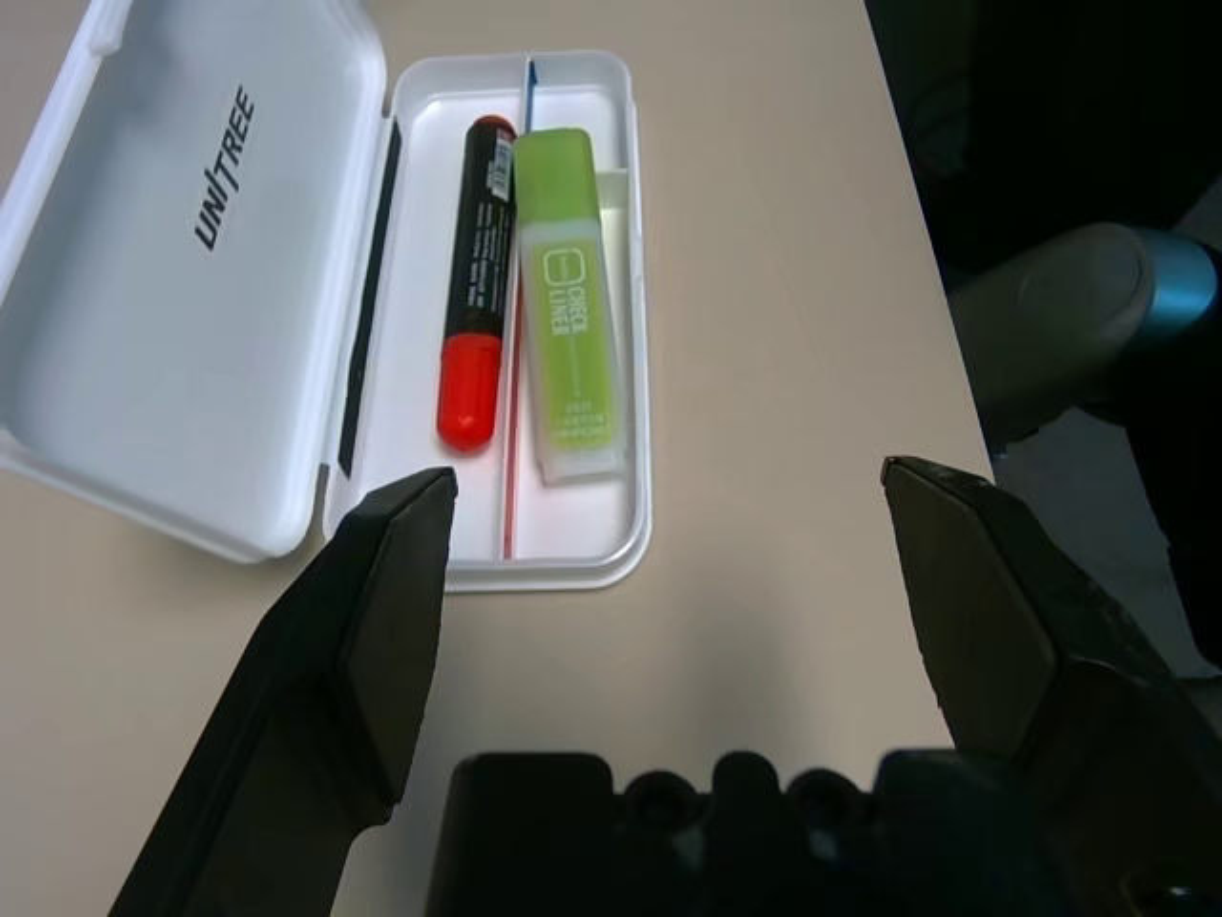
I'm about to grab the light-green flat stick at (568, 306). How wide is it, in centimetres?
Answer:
Roughly 2.5cm
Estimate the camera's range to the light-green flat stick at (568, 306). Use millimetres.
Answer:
Roughly 224mm
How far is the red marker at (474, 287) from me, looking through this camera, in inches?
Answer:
Roughly 9.0in
